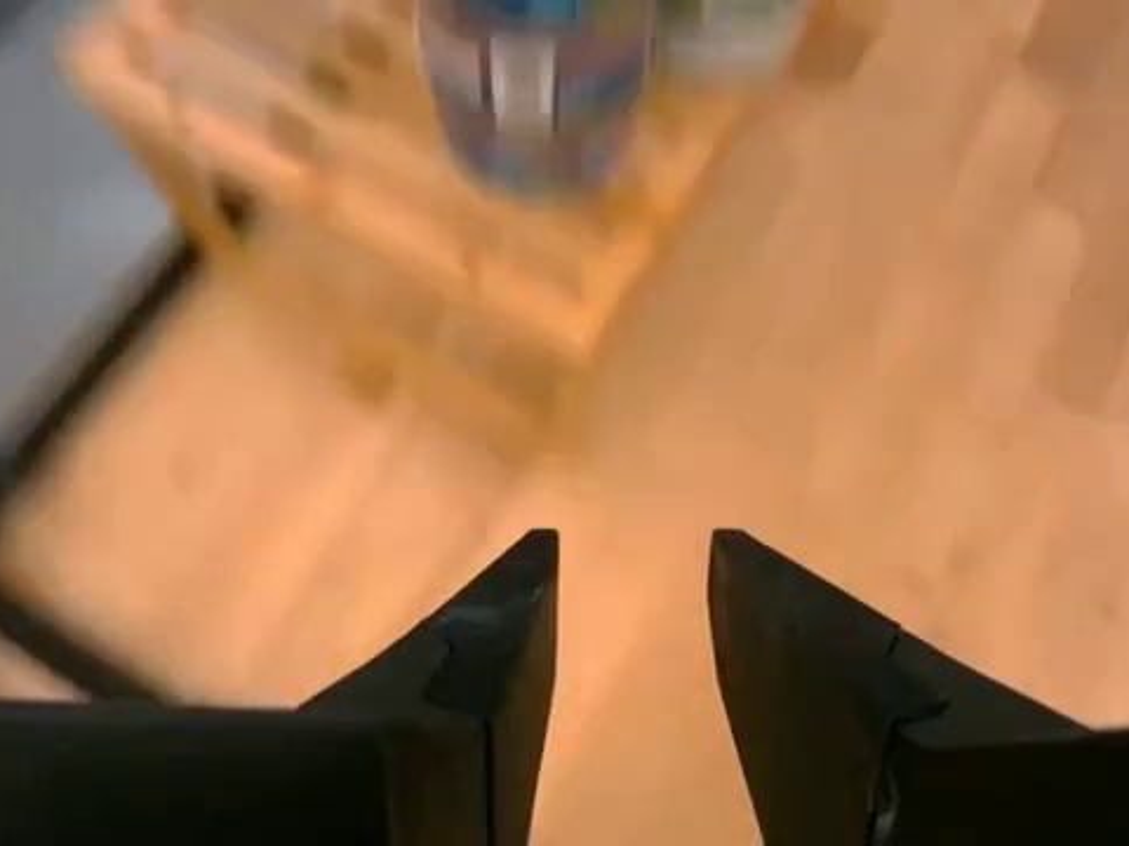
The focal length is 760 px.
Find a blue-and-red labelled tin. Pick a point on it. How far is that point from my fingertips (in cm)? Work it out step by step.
Where the fingertips would meet: at (620, 563), depth ≈ 11.0 cm
Blue-and-red labelled tin: at (535, 66), depth ≈ 22.9 cm
Ahead = object depth - fingertip depth = 22.9 - 11.0 = 11.9 cm
Right of the fingertips ≈ -1.5 cm
Down from the fingertips ≈ -12.9 cm
Distance = sqrt(ahead^2 + right^2 + down^2) = sqrt(11.9^2 + (-1.5)^2 + (-12.9)^2) = 17.6 cm
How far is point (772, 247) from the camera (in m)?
0.490
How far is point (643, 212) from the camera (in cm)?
30.7
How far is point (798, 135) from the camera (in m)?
0.515
